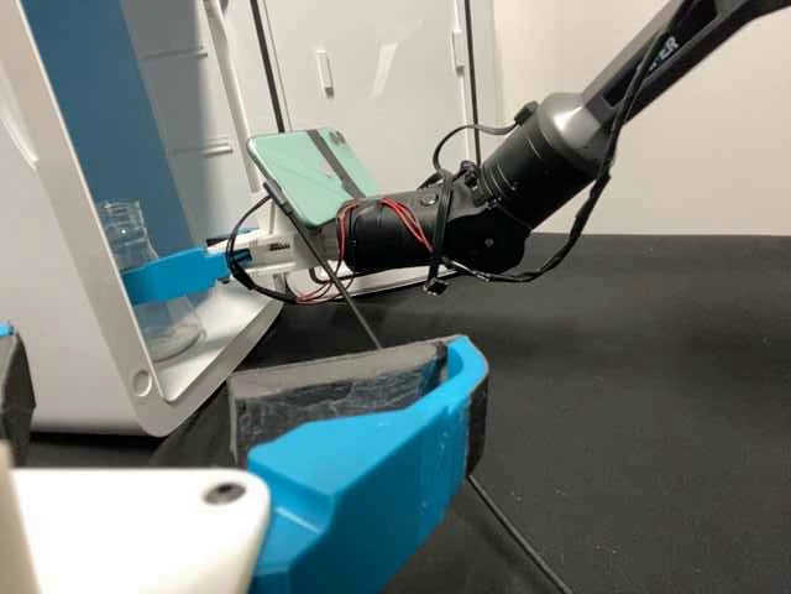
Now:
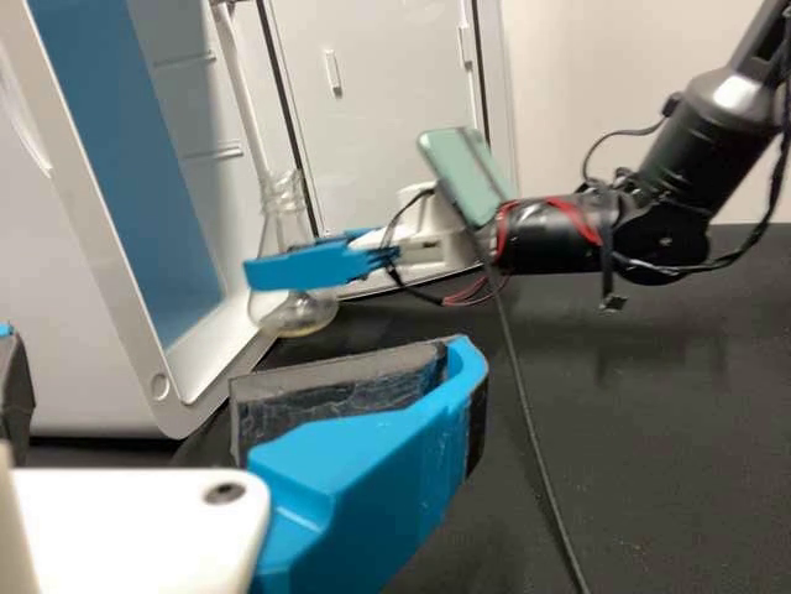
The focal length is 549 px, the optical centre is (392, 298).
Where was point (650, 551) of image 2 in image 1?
[627, 554]
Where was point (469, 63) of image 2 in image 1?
[460, 68]
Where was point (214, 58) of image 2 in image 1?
[206, 54]
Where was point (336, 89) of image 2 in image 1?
[328, 89]
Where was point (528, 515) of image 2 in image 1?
[508, 517]
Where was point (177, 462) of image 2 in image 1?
[160, 460]
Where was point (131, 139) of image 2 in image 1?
[119, 133]
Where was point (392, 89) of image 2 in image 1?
[383, 91]
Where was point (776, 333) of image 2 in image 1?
[755, 342]
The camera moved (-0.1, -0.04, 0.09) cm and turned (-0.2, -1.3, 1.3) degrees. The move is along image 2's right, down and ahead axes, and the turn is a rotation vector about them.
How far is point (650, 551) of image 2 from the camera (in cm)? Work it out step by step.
Match in image 1: (627, 554)
Lens distortion: small
Without the rotation = (627, 554) rotated by (0.2, 1.3, -1.3) degrees = (647, 549)
Disparity in x = 647 - 650 = -3 px, too small to triangulate
Estimated depth ≈ 27.9 cm
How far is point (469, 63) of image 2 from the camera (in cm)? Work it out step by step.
Match in image 1: (460, 68)
Lens distortion: small
Without the rotation = (460, 68) rotated by (0.2, 1.3, -1.3) degrees = (468, 63)
Disparity in x = 468 - 469 = -1 px, too small to triangulate
Estimated depth ≈ 58.4 cm
